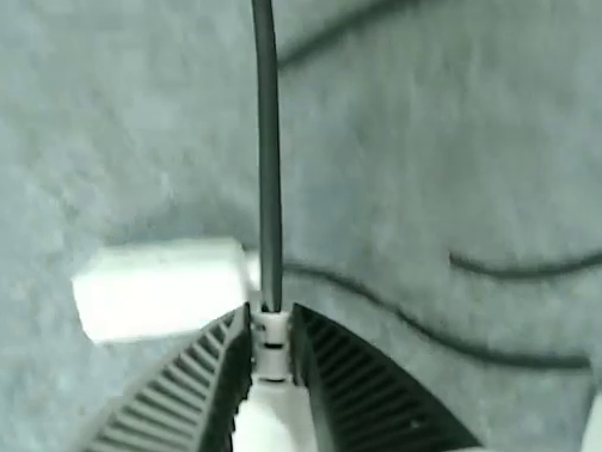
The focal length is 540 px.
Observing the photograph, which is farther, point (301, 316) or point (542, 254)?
point (542, 254)

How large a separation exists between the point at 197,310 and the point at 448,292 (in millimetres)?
90

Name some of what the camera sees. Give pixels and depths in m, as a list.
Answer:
- white plug (272, 440): 0.122 m

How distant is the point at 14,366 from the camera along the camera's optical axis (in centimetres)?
19.6

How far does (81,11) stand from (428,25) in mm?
112

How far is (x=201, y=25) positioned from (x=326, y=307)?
105 mm

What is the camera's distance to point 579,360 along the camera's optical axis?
19.9 centimetres

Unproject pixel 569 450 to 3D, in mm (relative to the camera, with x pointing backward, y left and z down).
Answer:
(-207, -104, 87)

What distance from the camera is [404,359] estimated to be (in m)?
0.199

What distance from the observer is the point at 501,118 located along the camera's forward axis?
0.183 meters

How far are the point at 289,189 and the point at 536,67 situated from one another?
9.3 cm

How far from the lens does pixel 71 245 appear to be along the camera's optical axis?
0.188 metres

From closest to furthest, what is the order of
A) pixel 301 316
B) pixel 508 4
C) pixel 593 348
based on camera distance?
pixel 301 316 < pixel 508 4 < pixel 593 348

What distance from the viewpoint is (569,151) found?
0.185m

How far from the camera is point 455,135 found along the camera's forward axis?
0.183 meters

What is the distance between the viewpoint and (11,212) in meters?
0.186

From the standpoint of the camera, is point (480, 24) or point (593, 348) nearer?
point (480, 24)

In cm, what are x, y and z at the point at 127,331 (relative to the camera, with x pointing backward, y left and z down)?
(-16.4, 5.2, 3.2)
